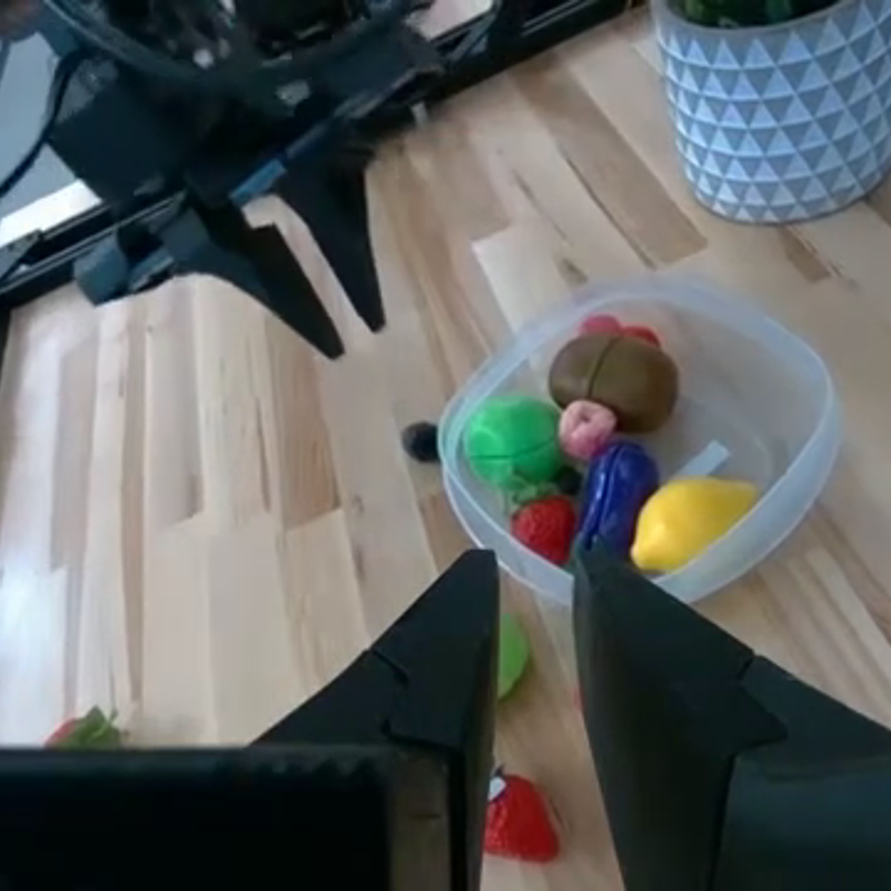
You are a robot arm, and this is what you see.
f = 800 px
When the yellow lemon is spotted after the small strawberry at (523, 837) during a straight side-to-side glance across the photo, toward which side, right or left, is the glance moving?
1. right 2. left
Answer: 1
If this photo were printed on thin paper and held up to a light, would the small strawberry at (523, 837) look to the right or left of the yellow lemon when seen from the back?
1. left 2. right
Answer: 2
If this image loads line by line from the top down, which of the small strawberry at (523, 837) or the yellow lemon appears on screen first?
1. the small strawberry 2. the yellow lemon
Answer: 2
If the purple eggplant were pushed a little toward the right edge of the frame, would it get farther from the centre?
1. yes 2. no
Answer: 1
